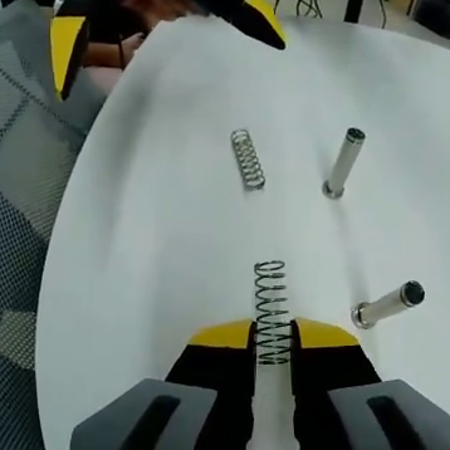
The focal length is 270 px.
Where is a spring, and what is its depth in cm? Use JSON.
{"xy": [272, 316], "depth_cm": 14.3}
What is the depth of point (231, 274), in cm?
15.7
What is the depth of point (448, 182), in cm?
21.1
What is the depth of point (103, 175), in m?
0.192
